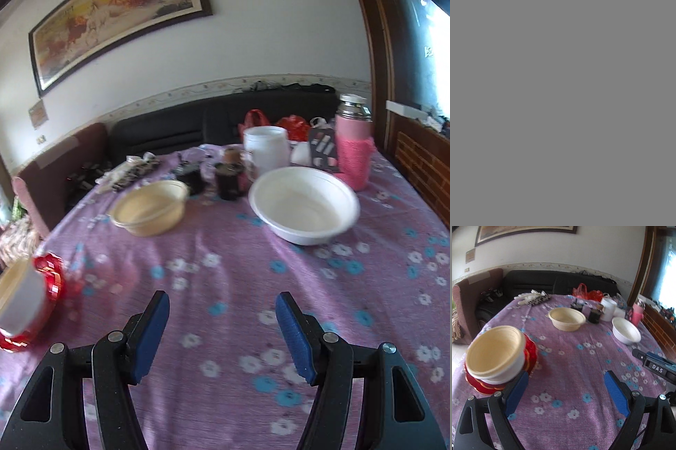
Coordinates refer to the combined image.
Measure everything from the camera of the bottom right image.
Which is farther away in this picture, the purple cloth near (575,364) or the white bowl near (626,331)?
The white bowl.
is the tan bowl near (567,319) thinner than 8 centimetres across
Nope.
Give an estimate of the distance between the tan bowl near (567,319) and the white bowl near (626,331). Use cm. Roughly is fine. Spell it out.
Twenty-nine centimetres.
